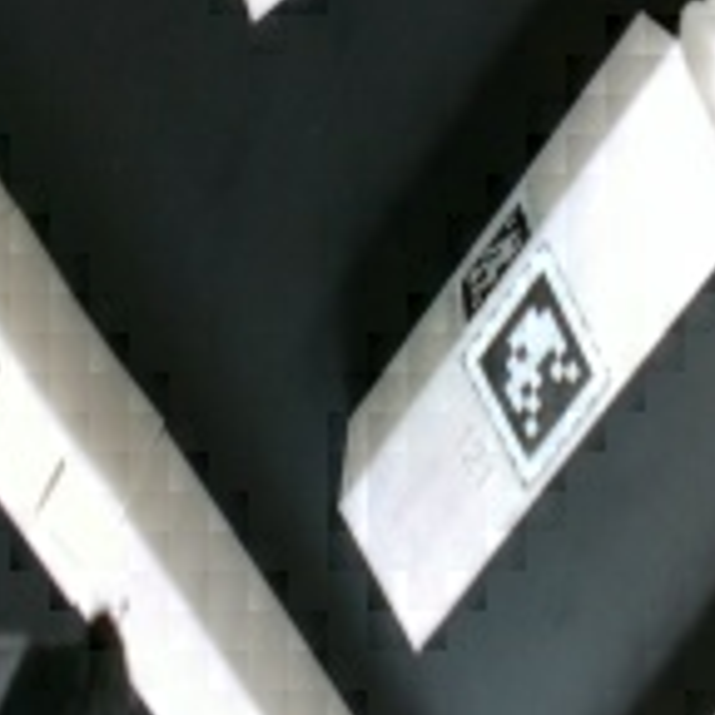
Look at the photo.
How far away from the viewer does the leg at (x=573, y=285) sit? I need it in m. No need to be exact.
approx. 0.18 meters

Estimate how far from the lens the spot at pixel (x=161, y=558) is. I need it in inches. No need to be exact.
approx. 8 inches

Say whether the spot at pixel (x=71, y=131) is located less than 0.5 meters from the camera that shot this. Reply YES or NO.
YES

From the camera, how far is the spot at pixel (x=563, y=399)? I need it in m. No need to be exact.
approx. 0.19 meters

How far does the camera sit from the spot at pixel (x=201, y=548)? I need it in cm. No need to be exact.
approx. 22 centimeters

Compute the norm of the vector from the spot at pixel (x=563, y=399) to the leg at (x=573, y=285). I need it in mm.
approx. 17 millimeters

